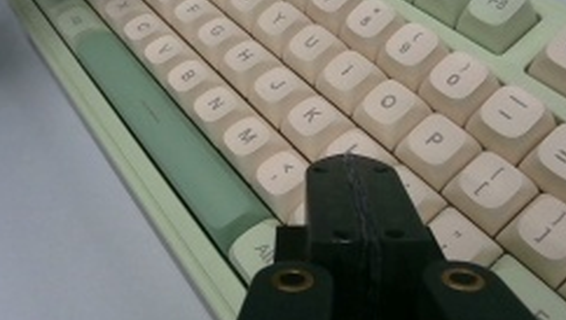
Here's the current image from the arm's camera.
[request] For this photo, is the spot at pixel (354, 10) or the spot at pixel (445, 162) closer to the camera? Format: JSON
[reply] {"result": "spot at pixel (445, 162)"}
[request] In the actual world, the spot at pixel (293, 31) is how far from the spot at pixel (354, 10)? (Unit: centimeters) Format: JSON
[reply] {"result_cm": 2.3}
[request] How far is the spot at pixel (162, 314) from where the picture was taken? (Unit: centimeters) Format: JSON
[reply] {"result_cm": 16.6}
